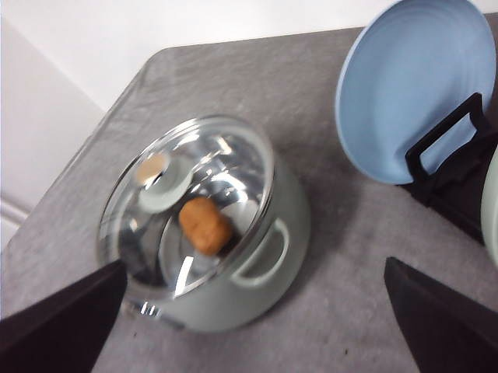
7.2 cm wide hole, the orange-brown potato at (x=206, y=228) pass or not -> Yes.
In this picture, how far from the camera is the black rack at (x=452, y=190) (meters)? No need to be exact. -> Roughly 0.40 m.
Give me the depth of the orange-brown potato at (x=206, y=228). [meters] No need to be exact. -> Roughly 0.42 m.
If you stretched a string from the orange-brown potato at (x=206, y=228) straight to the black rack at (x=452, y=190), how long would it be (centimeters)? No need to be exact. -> Roughly 29 cm.
